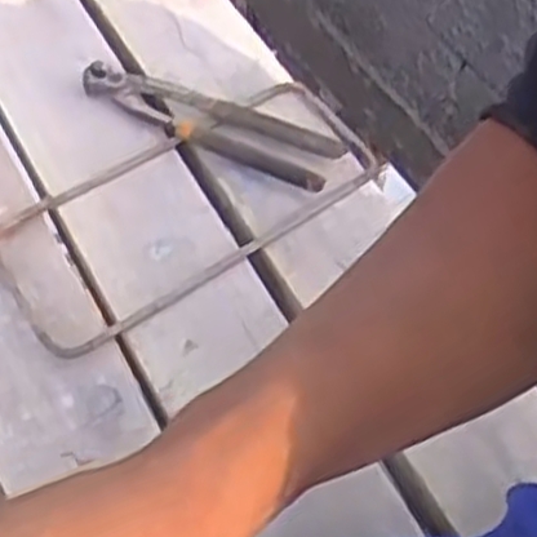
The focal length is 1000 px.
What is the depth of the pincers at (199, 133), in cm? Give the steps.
Edge pixels: (88, 65), (333, 158)
Actual span ≈ 21.4 cm
Apparent span = sqrt((333 - 88)^2 + (158 - 65)^2) = 262 px
Distance from the camera = focal length * actual span / apparent span = 1000 * 21.4 / 262 = 81.7 cm
